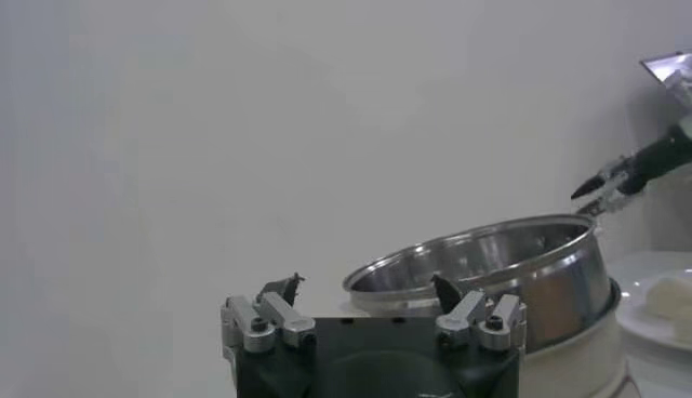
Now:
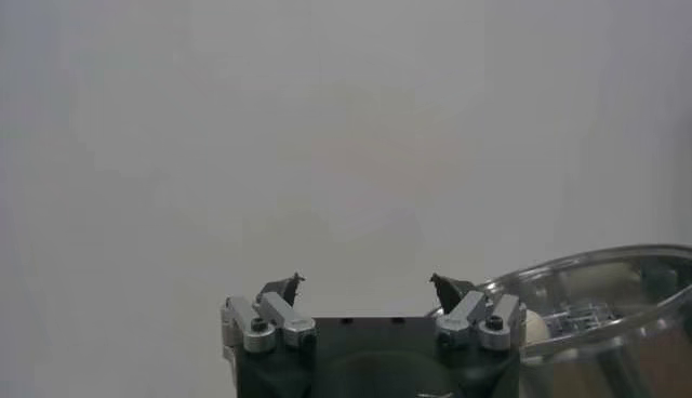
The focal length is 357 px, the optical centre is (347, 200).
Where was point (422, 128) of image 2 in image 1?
[369, 98]
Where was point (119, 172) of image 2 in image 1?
[36, 107]
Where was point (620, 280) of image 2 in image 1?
[527, 246]
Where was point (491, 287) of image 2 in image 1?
[419, 250]
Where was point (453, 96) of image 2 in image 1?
[402, 72]
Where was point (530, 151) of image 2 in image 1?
[467, 133]
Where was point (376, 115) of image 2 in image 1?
[326, 80]
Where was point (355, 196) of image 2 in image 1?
[298, 159]
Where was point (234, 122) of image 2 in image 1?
[175, 69]
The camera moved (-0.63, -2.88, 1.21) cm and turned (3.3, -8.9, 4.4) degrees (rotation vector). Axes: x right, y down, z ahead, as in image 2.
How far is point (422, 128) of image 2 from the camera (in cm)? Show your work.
Same point in image 1: (369, 98)
Lens distortion: small
With the camera's turn undone = (369, 98) rotated by (-3.3, 8.9, -4.4) degrees = (418, 115)
Disparity in y = 115 - 128 = -13 px
Pixels from centre = 115 - 200 = -85 px
Depth = (focal length * move down - pixels from centre * move ahead) / disparity = (357 * (-2.88) - (-85) * 1.21) / (-13) = (-1028.16 - (-102.85)) / (-13) = -925.31 / (-13) = 71.2 cm
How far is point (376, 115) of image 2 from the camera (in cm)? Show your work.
Same point in image 1: (326, 80)
Lens distortion: small
With the camera's turn undone = (326, 80) rotated by (-3.3, 8.9, -4.4) degrees = (373, 102)
Disparity in y = 102 - 115 = -13 px
Pixels from centre = 102 - 200 = -98 px
Depth = (focal length * move down - pixels from centre * move ahead) / disparity = (357 * (-2.88) - (-98) * 1.21) / (-13) = (-1028.16 - (-118.58)) / (-13) = -909.58 / (-13) = 70.0 cm
